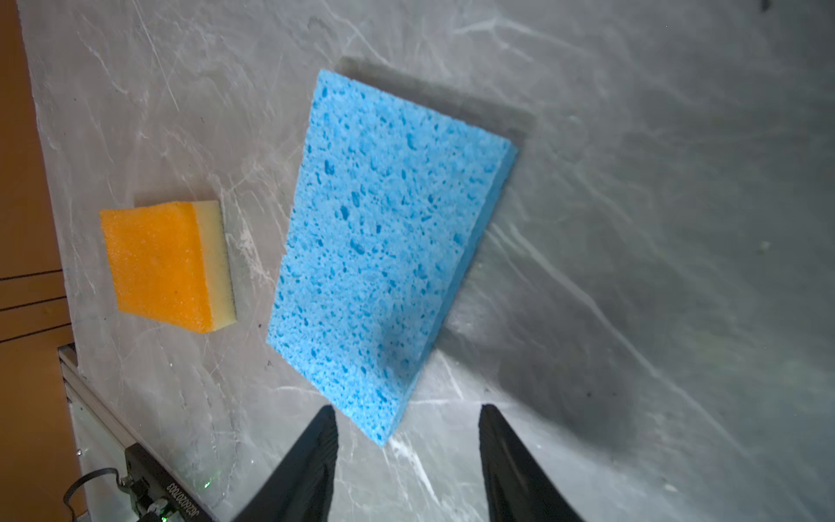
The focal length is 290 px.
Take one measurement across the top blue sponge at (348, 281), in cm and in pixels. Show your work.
Real size ≈ 11.9 cm
Edges: (308, 379), (421, 106)
Size in the image = √((421 − 308)² + (379 − 106)²) = 295 px
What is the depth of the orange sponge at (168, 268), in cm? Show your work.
Real size ≈ 6.7 cm
Edges: (159, 205), (176, 324)
Size in the image = √((176 − 159)² + (324 − 205)²) = 120 px
Depth = focal length × real size / size in the image = 290 × 6.7 / 120 = 16.2 cm
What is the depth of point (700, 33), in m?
0.07
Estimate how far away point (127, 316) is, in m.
0.27
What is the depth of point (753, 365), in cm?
7.5
